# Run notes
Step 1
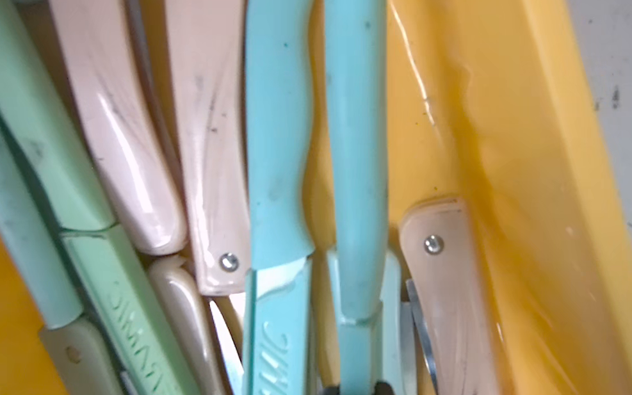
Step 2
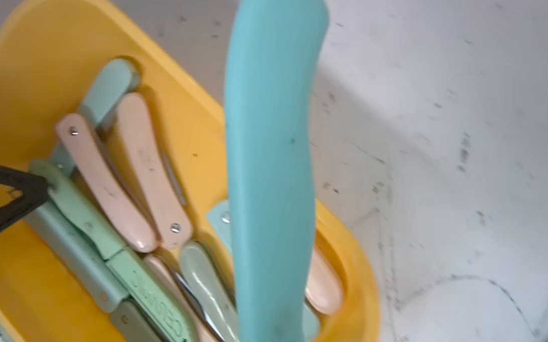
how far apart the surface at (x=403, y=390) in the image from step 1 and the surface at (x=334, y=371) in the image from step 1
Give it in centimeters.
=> About 2.3cm
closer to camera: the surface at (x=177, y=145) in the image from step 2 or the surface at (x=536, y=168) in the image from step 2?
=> The surface at (x=536, y=168) in the image from step 2
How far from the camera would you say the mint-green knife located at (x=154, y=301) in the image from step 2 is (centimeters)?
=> About 20.7cm
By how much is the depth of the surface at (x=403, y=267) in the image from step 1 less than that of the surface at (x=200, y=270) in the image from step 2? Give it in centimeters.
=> 7.4cm
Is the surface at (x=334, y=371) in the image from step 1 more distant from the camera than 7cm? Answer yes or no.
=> Yes
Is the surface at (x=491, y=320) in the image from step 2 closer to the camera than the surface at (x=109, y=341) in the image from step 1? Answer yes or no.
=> No
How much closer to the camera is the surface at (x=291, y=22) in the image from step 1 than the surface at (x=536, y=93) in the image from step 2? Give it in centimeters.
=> 7.8cm
